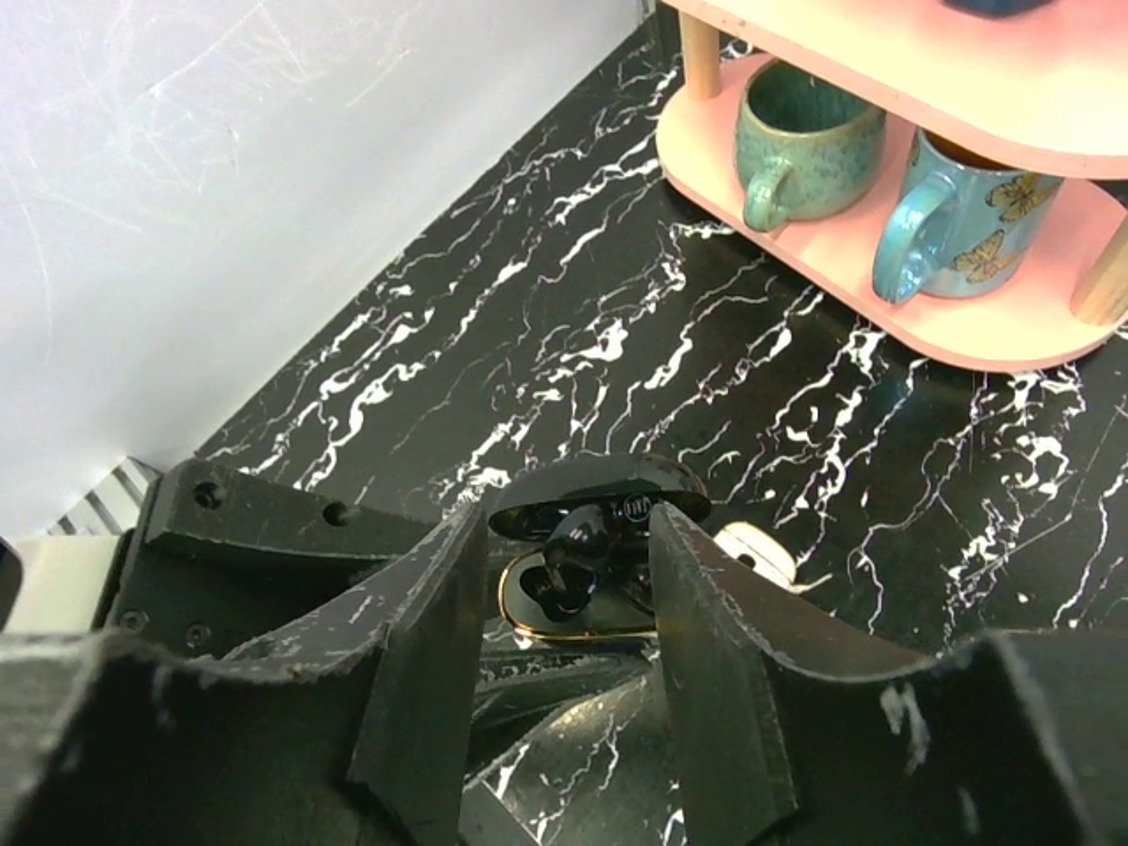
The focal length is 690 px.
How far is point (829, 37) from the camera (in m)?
0.37
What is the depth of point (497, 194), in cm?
65.5
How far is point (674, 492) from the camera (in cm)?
15.9
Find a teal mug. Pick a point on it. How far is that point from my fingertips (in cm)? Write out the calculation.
Where the fingertips would meet: at (562, 520), depth: about 14.9 cm
Teal mug: at (808, 136), depth: about 44.7 cm
Forward = object depth - fingertip depth = 44.7 - 14.9 = 29.8 cm
Right of the fingertips: about 15.6 cm
Down from the fingertips: about -21.1 cm
Straight-line distance = sqrt(forward^2 + right^2 + down^2) = sqrt(29.8^2 + 15.6^2 + (-21.1)^2) = 39.7 cm
